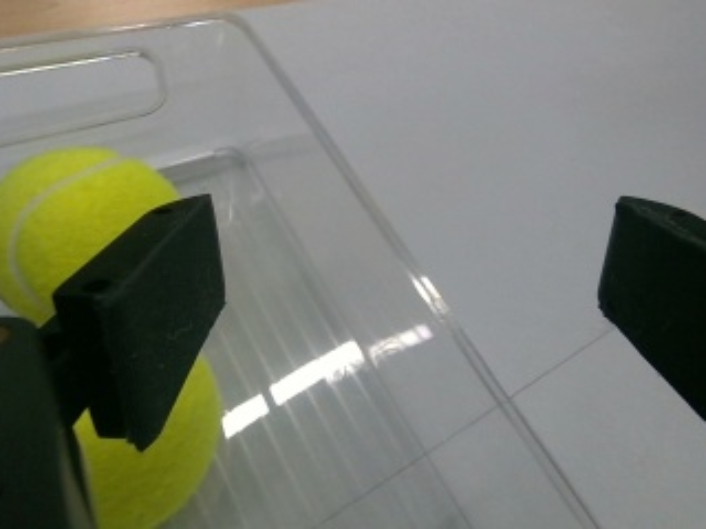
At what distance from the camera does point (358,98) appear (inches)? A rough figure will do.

12 inches.

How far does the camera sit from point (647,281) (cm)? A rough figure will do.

8 centimeters.

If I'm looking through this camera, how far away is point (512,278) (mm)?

248 millimeters.

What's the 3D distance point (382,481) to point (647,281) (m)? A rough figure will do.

0.13 meters.

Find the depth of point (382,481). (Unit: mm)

183 millimeters.

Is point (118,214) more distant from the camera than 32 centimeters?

No.

